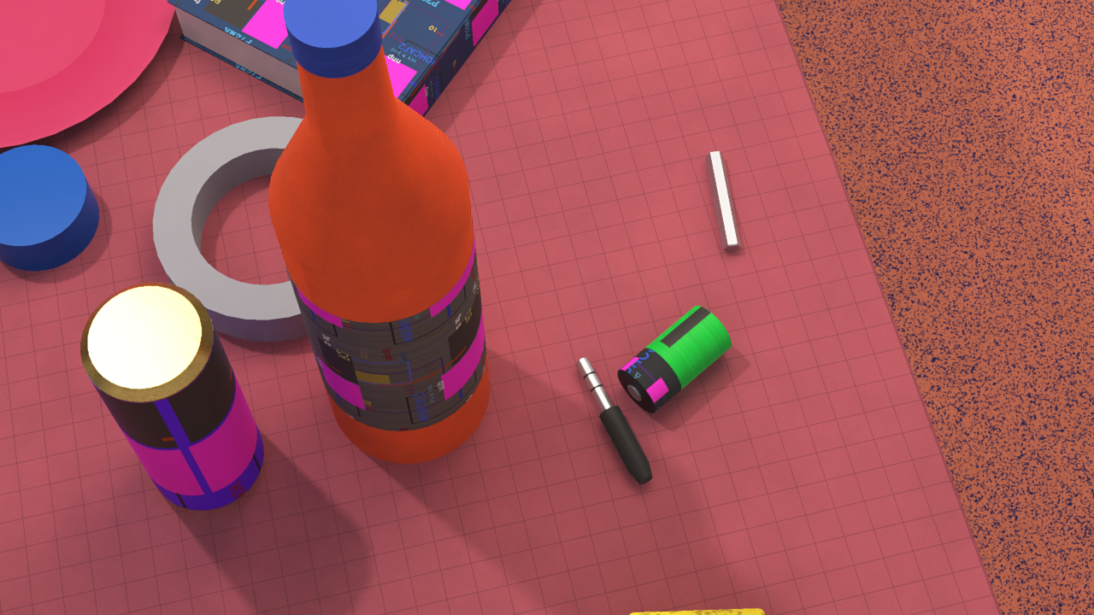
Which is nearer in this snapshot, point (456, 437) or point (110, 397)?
point (110, 397)

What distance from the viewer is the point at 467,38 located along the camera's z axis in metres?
0.889

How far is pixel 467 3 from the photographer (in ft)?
2.883

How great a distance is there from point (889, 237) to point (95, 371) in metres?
1.368

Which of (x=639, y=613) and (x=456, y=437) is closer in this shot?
(x=639, y=613)

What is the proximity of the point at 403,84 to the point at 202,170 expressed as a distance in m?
0.108

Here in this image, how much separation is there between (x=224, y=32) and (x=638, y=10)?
0.216 metres

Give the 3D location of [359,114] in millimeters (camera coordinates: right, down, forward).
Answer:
(-63, -65, 580)

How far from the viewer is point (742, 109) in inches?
34.92

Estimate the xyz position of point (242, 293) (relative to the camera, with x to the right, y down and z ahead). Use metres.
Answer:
(-0.144, -0.007, 0.817)

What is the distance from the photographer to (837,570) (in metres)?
0.777

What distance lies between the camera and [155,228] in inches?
32.80

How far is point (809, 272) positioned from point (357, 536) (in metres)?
0.253

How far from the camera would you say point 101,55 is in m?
0.896

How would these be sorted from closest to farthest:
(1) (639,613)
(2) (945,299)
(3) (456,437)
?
1. (1) (639,613)
2. (3) (456,437)
3. (2) (945,299)

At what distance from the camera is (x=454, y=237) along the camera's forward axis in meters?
0.646

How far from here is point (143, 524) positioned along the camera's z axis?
2.597 ft
